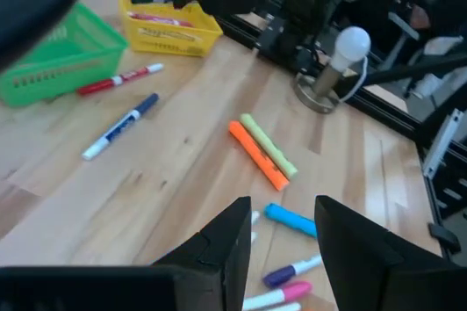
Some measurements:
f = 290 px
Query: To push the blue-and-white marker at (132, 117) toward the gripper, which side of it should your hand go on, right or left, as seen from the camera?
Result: left
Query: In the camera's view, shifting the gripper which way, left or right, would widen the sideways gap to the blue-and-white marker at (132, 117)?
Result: right
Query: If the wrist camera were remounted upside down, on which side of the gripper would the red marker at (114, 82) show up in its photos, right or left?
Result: right
